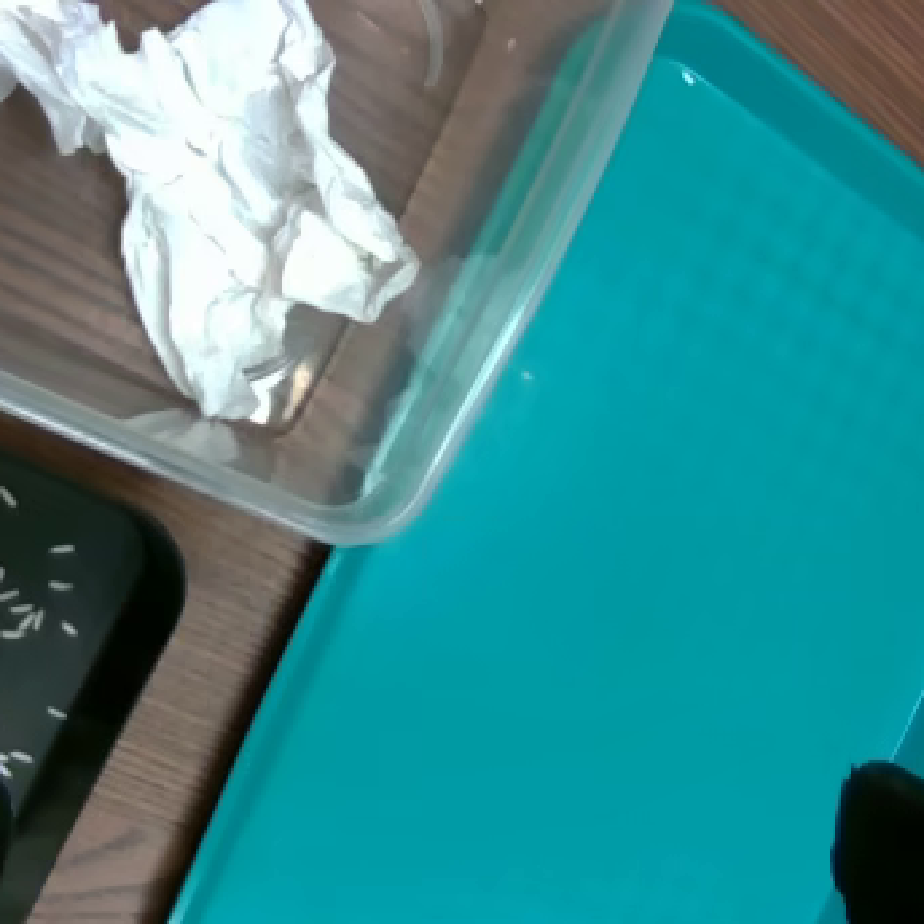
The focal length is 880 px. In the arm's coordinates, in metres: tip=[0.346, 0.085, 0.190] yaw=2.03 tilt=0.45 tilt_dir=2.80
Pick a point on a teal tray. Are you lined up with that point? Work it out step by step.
Teal tray: pixel (686, 608)
Going straight down, the gripper lands at: (219, 501)
Offset right in the image: about 0.179 m
Offset up in the image: about -0.051 m
Image right, in the arm's axes = (cos(yaw), sin(yaw)) = (cos(2.03), sin(2.03)) = (-0.443, 0.896)
Image up, in the arm's axes = (-sin(yaw), cos(yaw)) = (-0.896, -0.443)
Move = offset right * image right + offset up * image up = 0.179 * (-0.443, 0.896) + (-0.051) * (-0.896, -0.443) = (-0.034, 0.183) m
New position = tip + move = (0.346, 0.085) + (-0.034, 0.183) = (0.312, 0.268) m
Length of the move = sqrt((-0.034)^2 + 0.183^2) = 0.186 m
Lined up (within 0.02 m)? 0.186 >= 0.02, so no
